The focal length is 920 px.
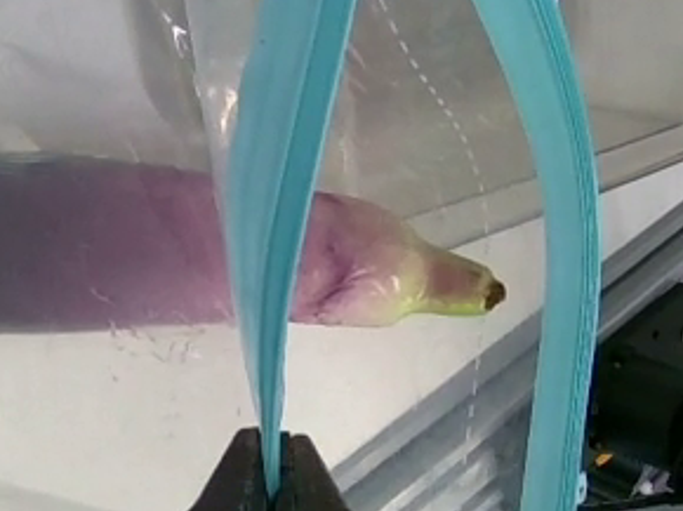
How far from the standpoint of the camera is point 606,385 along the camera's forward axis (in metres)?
0.56

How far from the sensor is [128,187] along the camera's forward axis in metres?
0.35

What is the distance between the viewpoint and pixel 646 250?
24.10 inches

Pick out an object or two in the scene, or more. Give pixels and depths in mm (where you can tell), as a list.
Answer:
- light-blue zipper [323,41]
- purple eggplant [76,241]: 332 mm

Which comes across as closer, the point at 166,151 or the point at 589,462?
the point at 166,151

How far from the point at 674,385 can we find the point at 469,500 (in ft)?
0.45

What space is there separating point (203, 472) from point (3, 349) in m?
0.11

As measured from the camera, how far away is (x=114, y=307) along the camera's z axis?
34.5 cm

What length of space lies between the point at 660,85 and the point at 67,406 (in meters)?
0.32

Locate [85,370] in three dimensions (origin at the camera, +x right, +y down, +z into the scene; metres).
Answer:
(-0.102, 0.046, 0.359)

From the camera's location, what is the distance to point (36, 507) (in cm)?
35.8

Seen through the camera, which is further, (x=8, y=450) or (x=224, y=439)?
(x=224, y=439)

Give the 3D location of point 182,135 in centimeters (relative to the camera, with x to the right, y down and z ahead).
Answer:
(-6.5, -4.8, 37.3)

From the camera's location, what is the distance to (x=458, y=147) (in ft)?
1.53

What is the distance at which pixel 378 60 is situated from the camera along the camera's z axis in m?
0.43

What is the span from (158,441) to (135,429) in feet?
0.04

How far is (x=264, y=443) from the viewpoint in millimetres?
118
